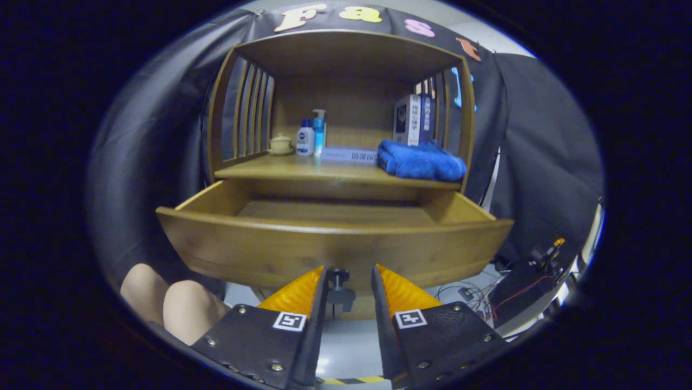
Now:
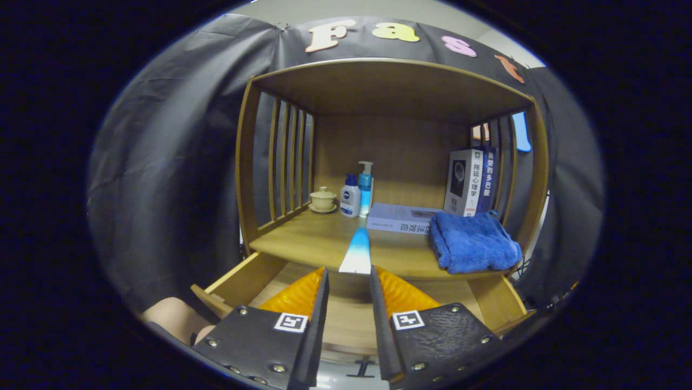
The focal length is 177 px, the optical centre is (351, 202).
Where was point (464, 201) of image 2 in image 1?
[407, 135]
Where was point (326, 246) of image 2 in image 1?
[286, 167]
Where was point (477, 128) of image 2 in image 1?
[419, 85]
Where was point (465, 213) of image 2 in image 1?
[408, 144]
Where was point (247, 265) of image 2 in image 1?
[214, 188]
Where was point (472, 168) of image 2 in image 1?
[411, 108]
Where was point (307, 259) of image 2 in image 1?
[269, 174]
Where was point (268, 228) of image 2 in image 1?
[232, 162]
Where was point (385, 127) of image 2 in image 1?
[337, 83]
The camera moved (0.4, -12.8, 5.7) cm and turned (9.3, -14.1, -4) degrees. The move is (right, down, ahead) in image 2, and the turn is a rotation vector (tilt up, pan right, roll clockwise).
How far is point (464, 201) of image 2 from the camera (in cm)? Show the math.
Same point in image 1: (407, 135)
Lens distortion: too large to triangulate
Estimated depth ~ 37.5 cm
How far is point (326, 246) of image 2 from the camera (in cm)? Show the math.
Same point in image 1: (286, 167)
Lens distortion: too large to triangulate
Estimated depth ~ 33.5 cm
